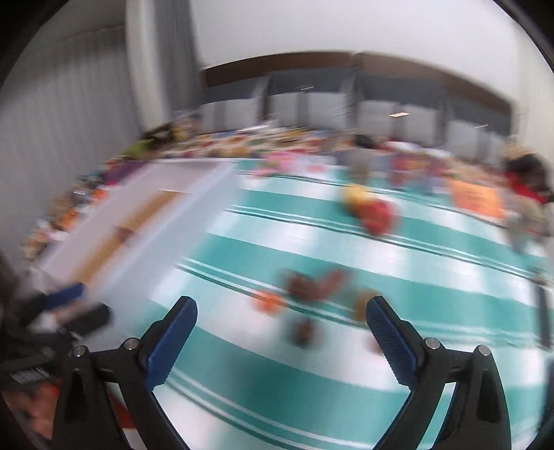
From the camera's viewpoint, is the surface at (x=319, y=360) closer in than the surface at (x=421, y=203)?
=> Yes
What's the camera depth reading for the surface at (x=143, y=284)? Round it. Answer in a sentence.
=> In camera coordinates, the surface at (x=143, y=284) has a depth of 11 in.
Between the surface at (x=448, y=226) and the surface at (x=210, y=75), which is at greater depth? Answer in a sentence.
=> Between the surface at (x=448, y=226) and the surface at (x=210, y=75), the object deeper in the scene is the surface at (x=210, y=75).
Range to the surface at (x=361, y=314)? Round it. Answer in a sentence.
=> The distance between the camera and the surface at (x=361, y=314) comes out to 10 in.
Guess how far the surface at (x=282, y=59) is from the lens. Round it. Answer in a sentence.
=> The z-distance from the camera to the surface at (x=282, y=59) is 45 in.
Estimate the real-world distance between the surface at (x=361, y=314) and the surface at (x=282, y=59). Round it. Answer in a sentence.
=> Measured in 3D, the distance from the surface at (x=361, y=314) to the surface at (x=282, y=59) is 65 in.
